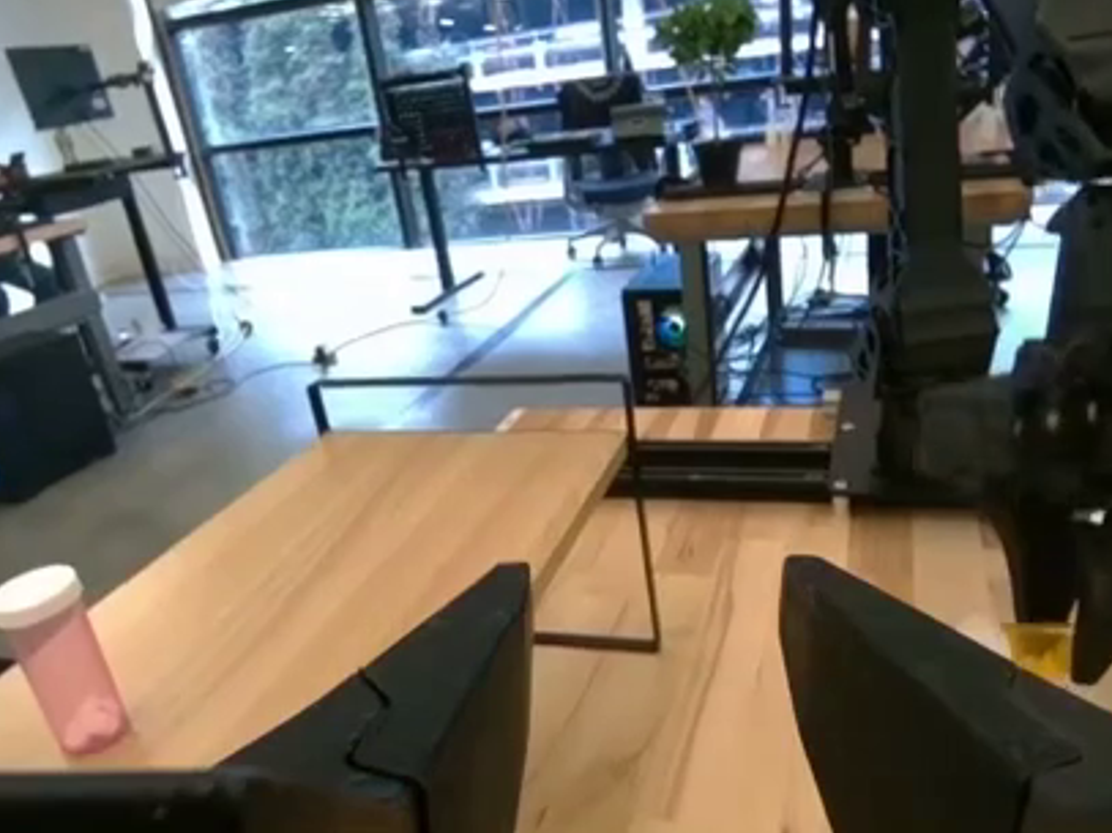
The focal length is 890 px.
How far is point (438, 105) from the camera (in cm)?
406.0
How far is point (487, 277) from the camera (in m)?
4.642
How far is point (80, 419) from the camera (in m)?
3.262
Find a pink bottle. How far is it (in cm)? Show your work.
Pixel: (36, 610)
Endpoints: (23, 574), (107, 743)
Size in the image = sqrt((107 - 23)^2 + (743 - 574)^2) = 189 px
Real size ≈ 6.5 cm
Depth = focal length * real size / size in the image = 890 * 6.5 / 189 = 30.6 cm
